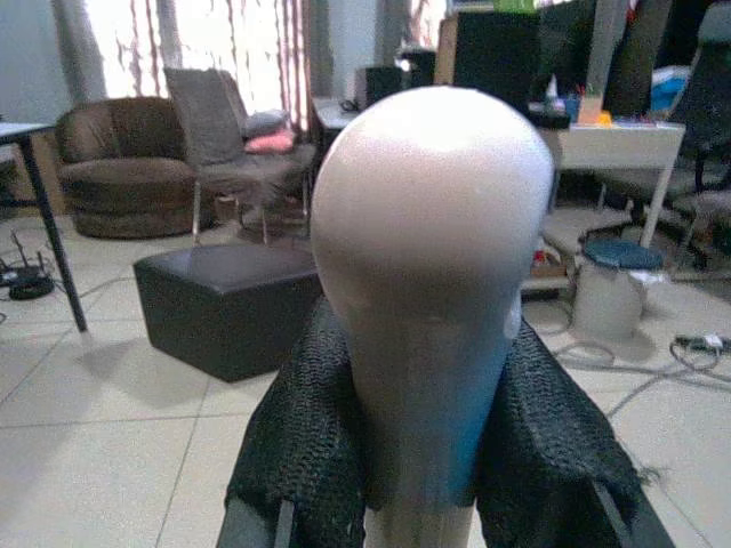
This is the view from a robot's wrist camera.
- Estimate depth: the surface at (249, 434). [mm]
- Roughly 68 mm from the viewpoint.
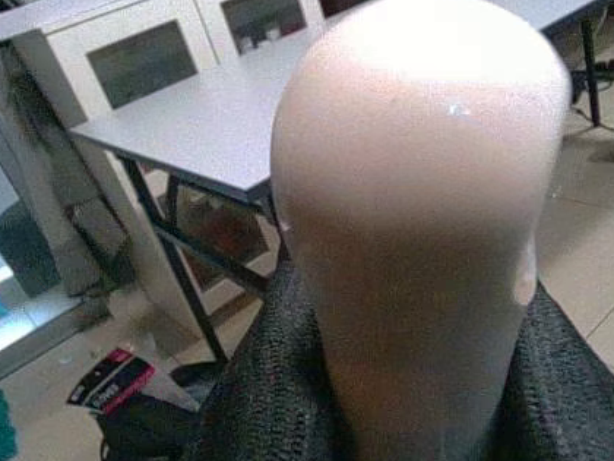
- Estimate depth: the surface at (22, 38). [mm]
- Roughly 1354 mm from the viewpoint.
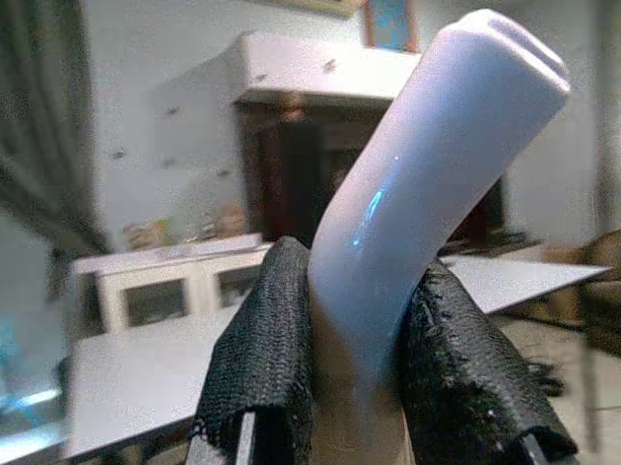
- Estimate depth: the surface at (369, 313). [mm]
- Roughly 72 mm from the viewpoint.
